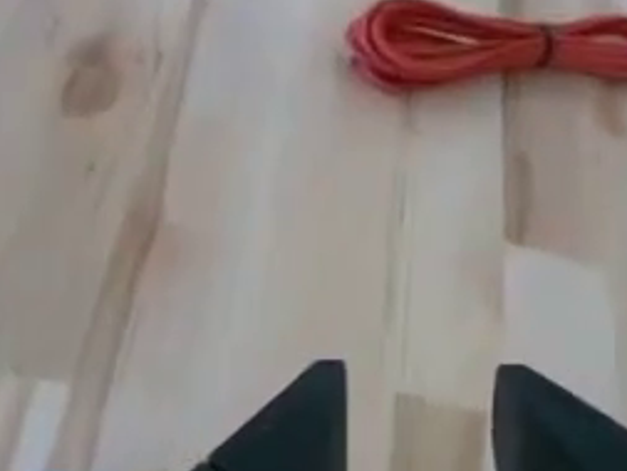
Prompt: How far from the camera would you say the surface at (432, 321) is (millimetres)? Return JSON.
Response: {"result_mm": 270}

Prompt: Say how much deeper the surface at (390, 48) sits than the surface at (50, 234). Give it in millimetres. Return JSON.
Response: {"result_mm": 68}

Prompt: If I'm looking through this camera, how far away is the surface at (8, 380) (millimetres)? Return JSON.
Response: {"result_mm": 221}

